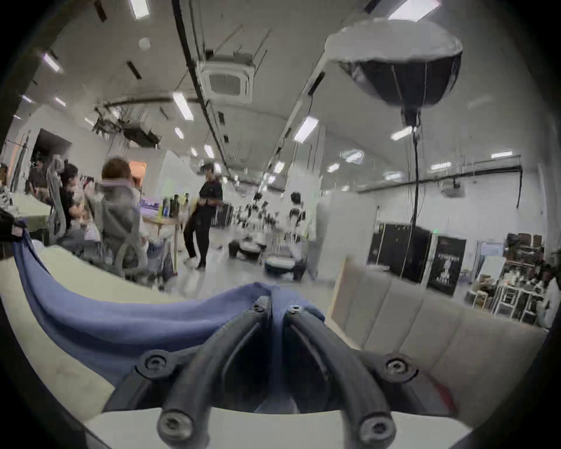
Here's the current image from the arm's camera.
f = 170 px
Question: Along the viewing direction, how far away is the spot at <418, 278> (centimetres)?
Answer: Close to 296cm.

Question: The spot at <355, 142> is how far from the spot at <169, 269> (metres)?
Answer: About 7.20m, straight-line.

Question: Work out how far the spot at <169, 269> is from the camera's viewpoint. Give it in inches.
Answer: It's about 53in away.

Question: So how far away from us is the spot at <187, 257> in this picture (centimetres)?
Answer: Estimated at 263cm.

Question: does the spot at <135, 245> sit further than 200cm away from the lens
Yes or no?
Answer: No.

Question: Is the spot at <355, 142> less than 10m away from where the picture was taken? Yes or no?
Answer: Yes.

